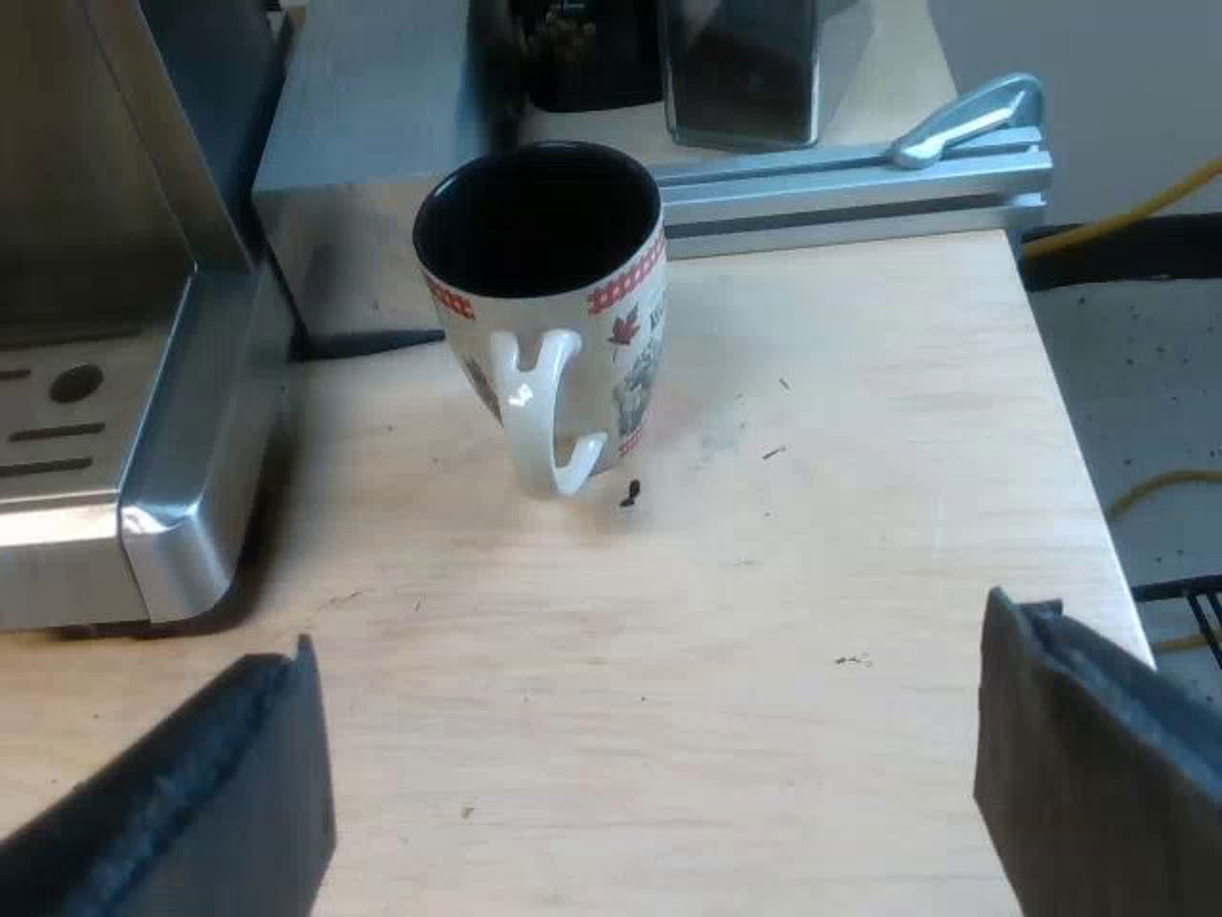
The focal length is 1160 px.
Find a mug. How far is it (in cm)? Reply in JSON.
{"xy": [564, 325], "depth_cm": 36.2}
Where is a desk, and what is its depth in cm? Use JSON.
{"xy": [821, 575], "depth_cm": 40.3}
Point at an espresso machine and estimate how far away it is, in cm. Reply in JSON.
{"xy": [172, 478], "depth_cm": 38.2}
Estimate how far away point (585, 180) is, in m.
0.407
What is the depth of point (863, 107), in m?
0.574
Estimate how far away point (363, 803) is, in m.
0.364
